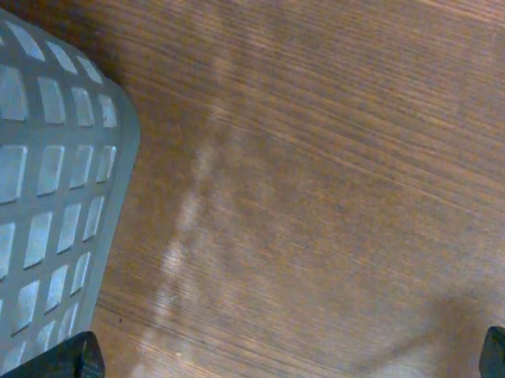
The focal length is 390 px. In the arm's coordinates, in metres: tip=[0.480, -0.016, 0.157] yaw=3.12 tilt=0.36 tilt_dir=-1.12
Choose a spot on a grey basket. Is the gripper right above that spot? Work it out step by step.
Grey basket: pixel (27, 131)
Going straight down, the gripper lands at: (334, 232)
Gap right in the picture ≈ -0.116 m
Gap up in the picture ≈ 0.059 m
Picture right, in the arm's axes = (cos(yaw), sin(yaw)) = (cos(3.12), sin(3.12)) = (-1.000, 0.022)
Picture up, in the arm's axes = (-sin(yaw), cos(yaw)) = (-0.022, -1.000)
Move = gap right * picture right + gap up * picture up = -0.116 * (-1.000, 0.022) + 0.059 * (-0.022, -1.000) = (0.115, -0.062) m
New position = tip + move = (0.480, -0.016) + (0.115, -0.062) = (0.595, -0.078) m
Distance to move = sqrt(0.115^2 + (-0.062)^2) = 0.131 m
Lined up (within 0.02 m)? 0.131 >= 0.02, so no
